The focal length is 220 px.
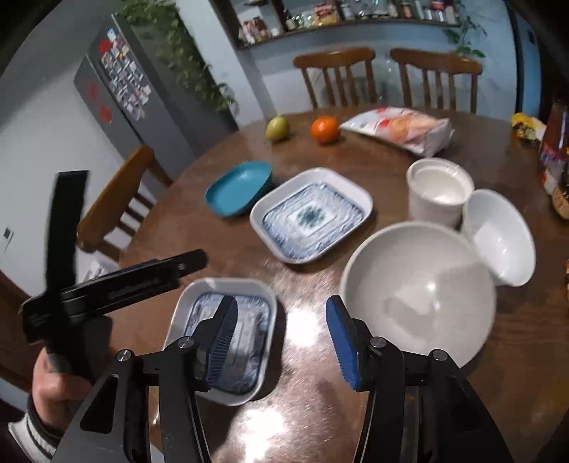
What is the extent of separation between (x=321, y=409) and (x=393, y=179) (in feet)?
1.068

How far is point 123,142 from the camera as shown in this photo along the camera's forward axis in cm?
121.6

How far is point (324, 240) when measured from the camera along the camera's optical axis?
27.7 centimetres

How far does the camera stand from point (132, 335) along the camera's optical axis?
0.942 ft

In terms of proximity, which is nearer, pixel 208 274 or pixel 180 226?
pixel 208 274

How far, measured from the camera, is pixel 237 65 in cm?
100.1

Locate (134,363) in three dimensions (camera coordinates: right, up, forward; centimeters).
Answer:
(-5.8, -4.7, 6.2)

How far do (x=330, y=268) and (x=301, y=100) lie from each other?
1425mm

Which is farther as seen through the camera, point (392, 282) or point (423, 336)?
point (392, 282)

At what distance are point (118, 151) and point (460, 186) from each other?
2.073 metres

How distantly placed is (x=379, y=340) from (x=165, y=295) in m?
0.336

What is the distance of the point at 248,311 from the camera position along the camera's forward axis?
252 mm

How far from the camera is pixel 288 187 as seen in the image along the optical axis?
1.137 ft

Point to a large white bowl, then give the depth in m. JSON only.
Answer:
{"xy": [416, 291], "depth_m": 0.197}

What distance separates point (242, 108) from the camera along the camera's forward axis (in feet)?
4.163

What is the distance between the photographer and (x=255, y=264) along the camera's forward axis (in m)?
0.295

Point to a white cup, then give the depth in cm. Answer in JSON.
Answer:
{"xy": [439, 190], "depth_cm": 22.6}

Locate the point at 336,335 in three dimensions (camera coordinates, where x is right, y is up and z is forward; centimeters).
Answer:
(2.6, -4.4, 9.6)

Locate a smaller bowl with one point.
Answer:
[498, 234]

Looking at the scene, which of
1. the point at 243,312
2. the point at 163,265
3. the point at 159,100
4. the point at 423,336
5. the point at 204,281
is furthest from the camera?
the point at 159,100
